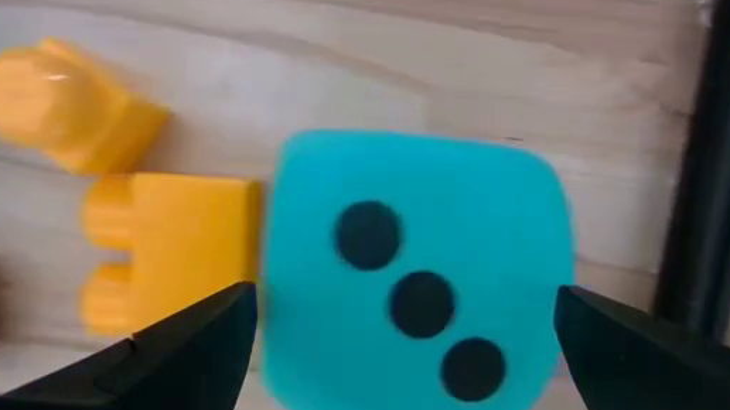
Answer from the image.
- spatial distance the cyan die seen at (416, 300) to the point at (600, 224): 127 mm
- depth to the cyan die seen at (416, 300): 112 mm
- the point at (195, 253) z distance from camera: 154 mm
